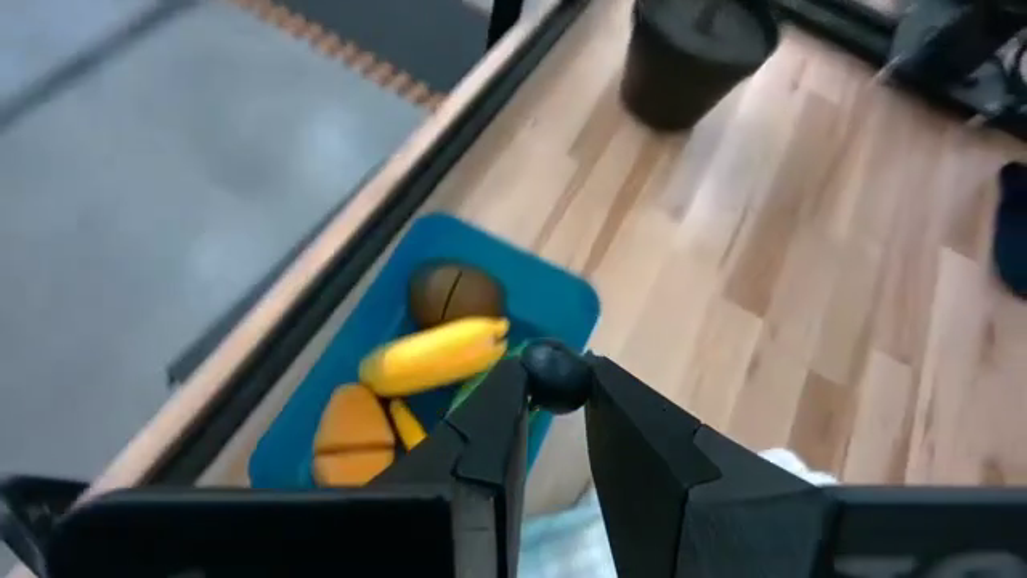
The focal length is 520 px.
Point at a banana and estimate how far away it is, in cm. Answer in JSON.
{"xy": [451, 352], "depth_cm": 30.0}
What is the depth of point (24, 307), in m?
1.132
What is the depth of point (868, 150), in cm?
51.9
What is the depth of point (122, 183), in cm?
129.8
